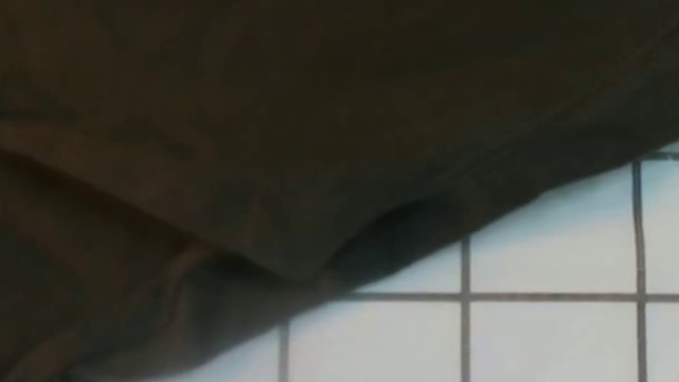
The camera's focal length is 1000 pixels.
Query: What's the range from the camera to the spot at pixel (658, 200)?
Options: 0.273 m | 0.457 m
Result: 0.273 m
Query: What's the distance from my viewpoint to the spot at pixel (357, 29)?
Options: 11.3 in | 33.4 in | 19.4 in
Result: 11.3 in
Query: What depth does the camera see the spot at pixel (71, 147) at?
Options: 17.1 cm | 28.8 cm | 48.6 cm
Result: 28.8 cm
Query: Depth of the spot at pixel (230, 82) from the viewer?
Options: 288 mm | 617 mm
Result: 288 mm
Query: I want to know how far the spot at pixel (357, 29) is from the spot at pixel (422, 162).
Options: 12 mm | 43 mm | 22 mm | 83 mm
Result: 43 mm
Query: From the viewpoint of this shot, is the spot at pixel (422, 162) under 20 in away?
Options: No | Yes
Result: Yes
